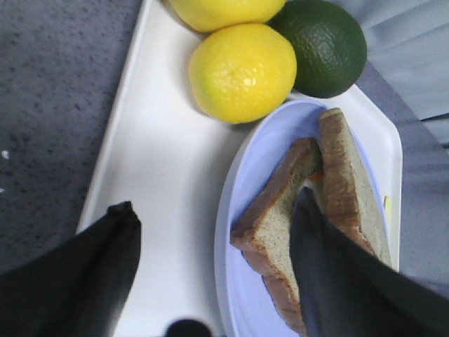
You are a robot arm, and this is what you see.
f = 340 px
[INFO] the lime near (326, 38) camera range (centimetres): 25.0
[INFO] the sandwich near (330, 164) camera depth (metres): 0.227
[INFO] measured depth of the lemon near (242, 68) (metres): 0.196
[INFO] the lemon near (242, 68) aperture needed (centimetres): 6.8
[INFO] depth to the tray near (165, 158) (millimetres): 210
